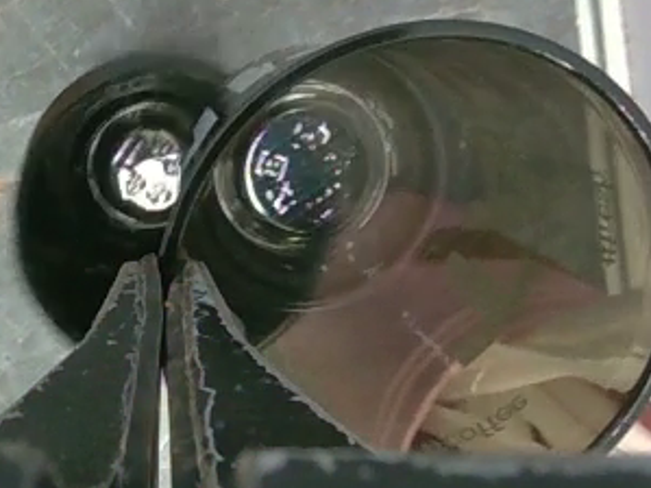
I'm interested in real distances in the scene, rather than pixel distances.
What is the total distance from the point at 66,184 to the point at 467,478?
1.157 feet

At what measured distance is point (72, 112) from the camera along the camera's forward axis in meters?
0.367

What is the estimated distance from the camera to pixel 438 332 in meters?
0.191

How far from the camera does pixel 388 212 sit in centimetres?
19.8

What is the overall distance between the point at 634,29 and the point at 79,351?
1.245 ft

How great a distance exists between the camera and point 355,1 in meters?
0.392

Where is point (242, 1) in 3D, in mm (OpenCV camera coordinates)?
(-34, -100, 380)

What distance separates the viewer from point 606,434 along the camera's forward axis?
0.553ft

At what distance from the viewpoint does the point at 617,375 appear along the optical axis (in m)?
0.173

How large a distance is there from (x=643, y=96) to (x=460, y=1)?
0.100m

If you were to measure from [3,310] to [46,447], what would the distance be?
0.332 meters

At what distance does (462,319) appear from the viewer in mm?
191

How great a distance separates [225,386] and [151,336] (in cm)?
1.8

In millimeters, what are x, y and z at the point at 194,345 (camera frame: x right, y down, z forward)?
(-15, 11, 106)

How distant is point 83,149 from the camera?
1.207 ft

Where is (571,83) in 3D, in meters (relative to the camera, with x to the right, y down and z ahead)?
(0.041, -0.027, 0.166)

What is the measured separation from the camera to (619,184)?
0.566 ft
